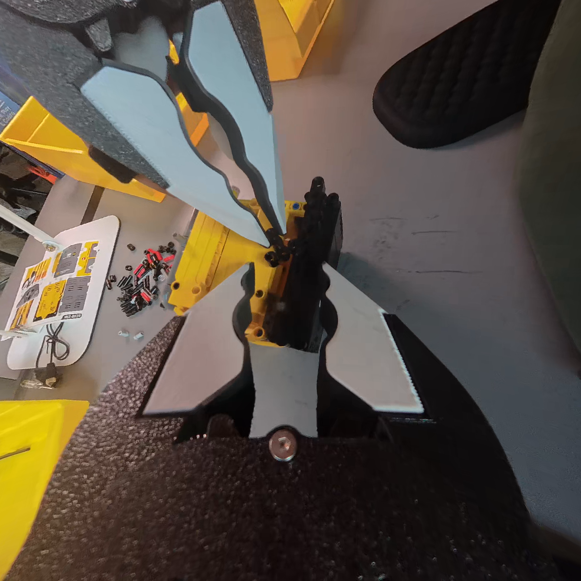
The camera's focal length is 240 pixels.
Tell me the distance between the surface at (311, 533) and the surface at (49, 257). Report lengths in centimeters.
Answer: Roughly 54.8 centimeters.
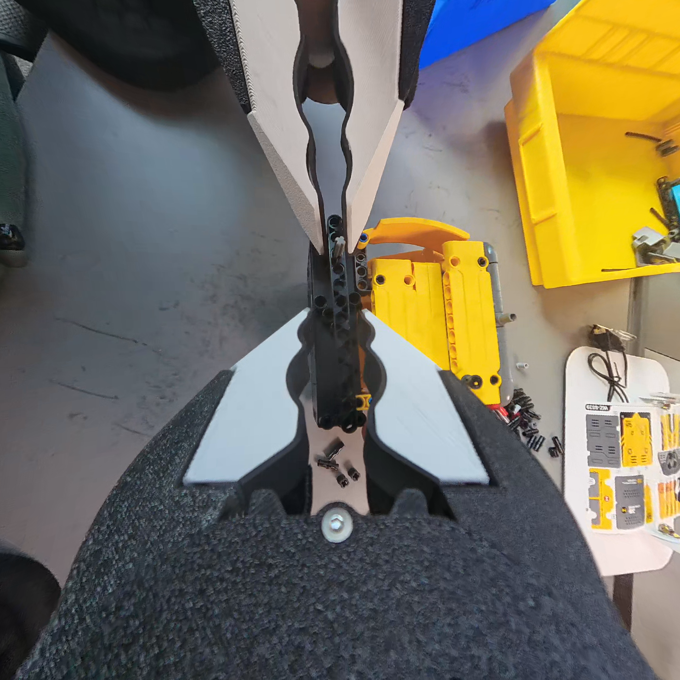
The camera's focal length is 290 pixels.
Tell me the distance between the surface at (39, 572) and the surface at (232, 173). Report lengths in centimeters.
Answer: Roughly 27.6 centimeters.
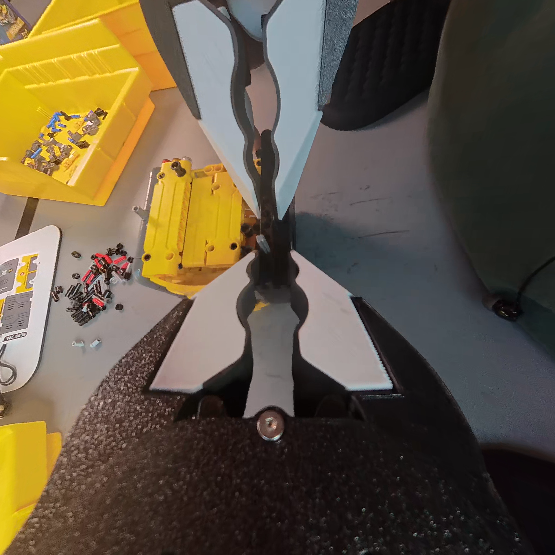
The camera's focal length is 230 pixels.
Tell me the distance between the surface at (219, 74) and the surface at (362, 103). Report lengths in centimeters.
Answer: Roughly 19.2 centimeters.
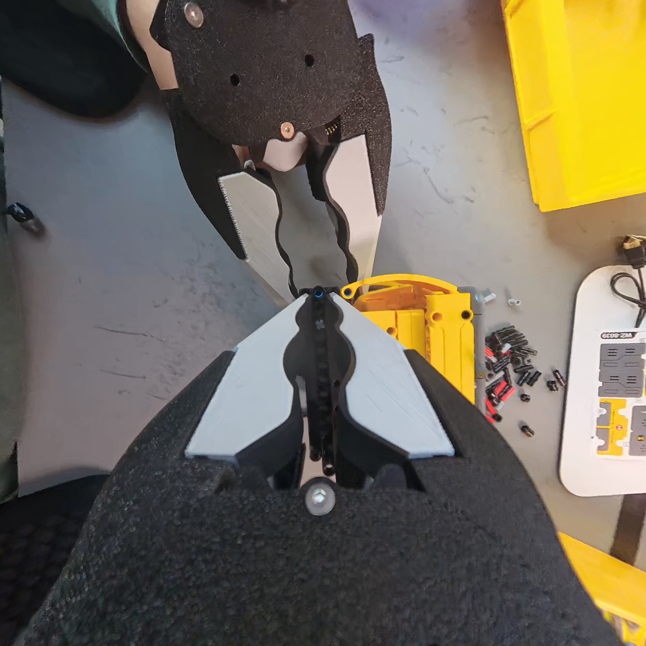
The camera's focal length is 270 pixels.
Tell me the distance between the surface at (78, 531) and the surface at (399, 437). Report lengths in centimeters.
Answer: Roughly 31.2 centimeters.
